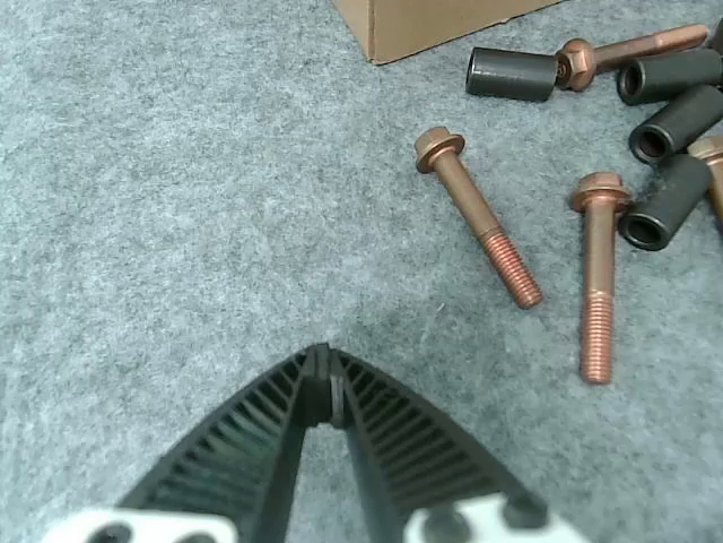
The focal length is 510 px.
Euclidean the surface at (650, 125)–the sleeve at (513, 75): 2.2 in.
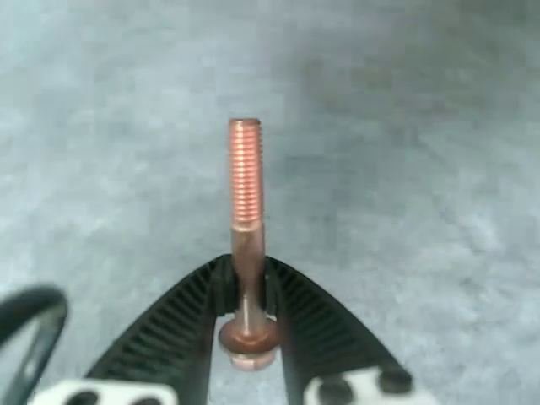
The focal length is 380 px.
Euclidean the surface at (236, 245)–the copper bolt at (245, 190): 0.7 in.
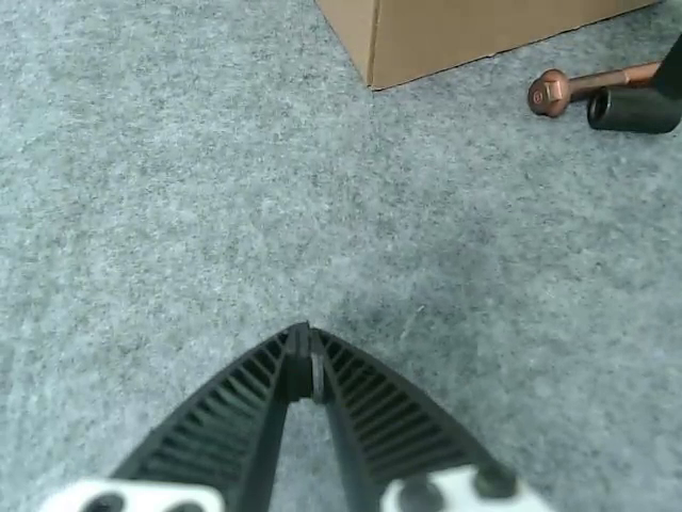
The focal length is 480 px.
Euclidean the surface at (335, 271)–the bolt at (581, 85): 5.6 in.
